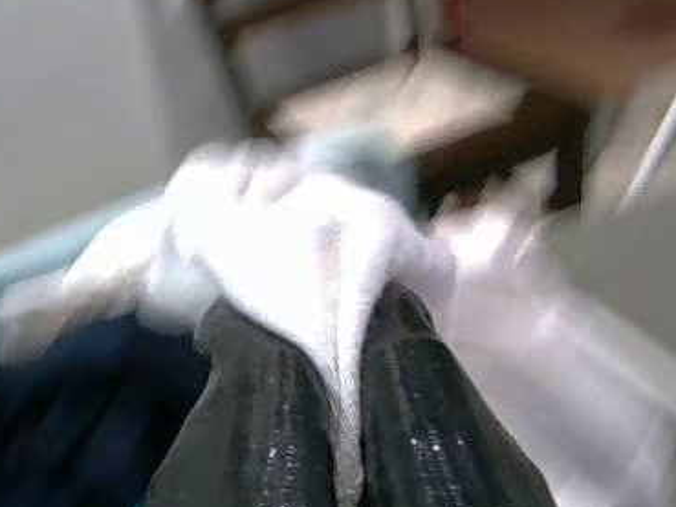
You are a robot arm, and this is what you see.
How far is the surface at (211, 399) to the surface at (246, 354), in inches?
approx 0.2 in
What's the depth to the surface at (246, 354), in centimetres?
The camera is 7.1 cm from the surface at (246, 354).
